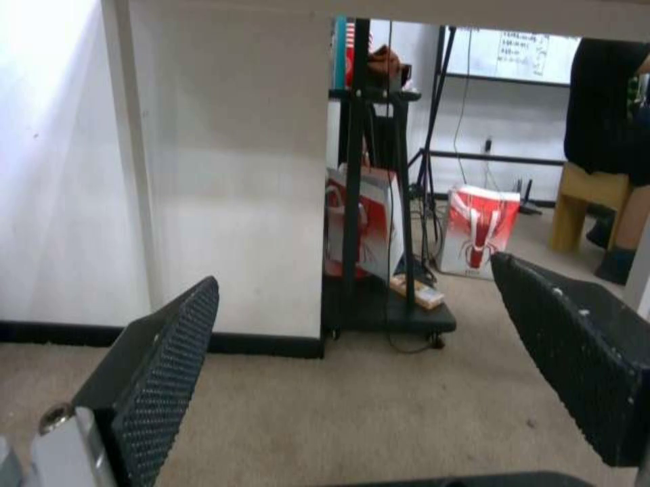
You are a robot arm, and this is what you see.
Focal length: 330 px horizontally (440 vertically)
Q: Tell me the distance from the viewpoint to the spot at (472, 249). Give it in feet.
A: 4.8
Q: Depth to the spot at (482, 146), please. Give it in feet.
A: 9.4
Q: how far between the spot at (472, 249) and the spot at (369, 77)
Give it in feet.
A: 2.7
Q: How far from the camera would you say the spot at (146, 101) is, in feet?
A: 2.5
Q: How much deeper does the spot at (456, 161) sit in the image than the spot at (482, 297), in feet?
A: 4.9
